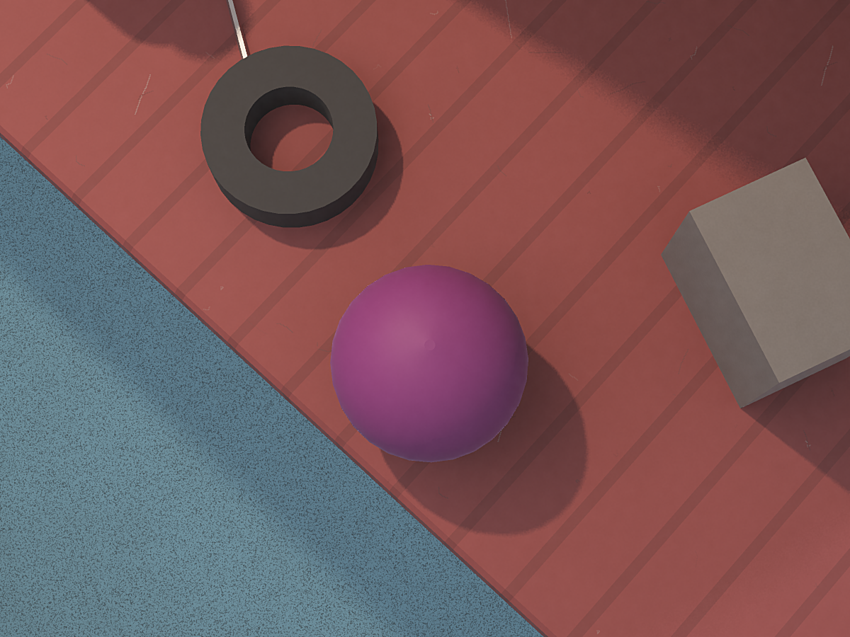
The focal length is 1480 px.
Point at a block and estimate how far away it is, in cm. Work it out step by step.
Position in the image: (766, 281)
Edge pixels: (728, 193), (817, 371)
Size in pixels = sqrt((817 - 728)^2 + (371 - 193)^2) = 199 px
Physical size: about 6.5 cm
Distance from the camera = focal length * physical size / size in pixels = 1480 * 6.5 / 199 = 48.3 cm
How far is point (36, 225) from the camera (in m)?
1.443
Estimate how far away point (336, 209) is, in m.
0.536
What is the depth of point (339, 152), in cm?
53.0
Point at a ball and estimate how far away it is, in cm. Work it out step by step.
Position in the image: (429, 363)
Edge pixels: (396, 271), (463, 455)
Size in pixels = sqrt((463 - 396)^2 + (455 - 271)^2) = 196 px
Physical size: about 6.4 cm
Distance from the camera = focal length * physical size / size in pixels = 1480 * 6.4 / 196 = 48.3 cm
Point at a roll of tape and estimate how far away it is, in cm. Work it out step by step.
Position in the image: (268, 92)
Edge pixels: (262, 50), (319, 222)
Size in pixels = sqrt((319 - 262)^2 + (222 - 50)^2) = 181 px
Physical size: about 6.6 cm
Distance from the camera = focal length * physical size / size in pixels = 1480 * 6.6 / 181 = 54.0 cm
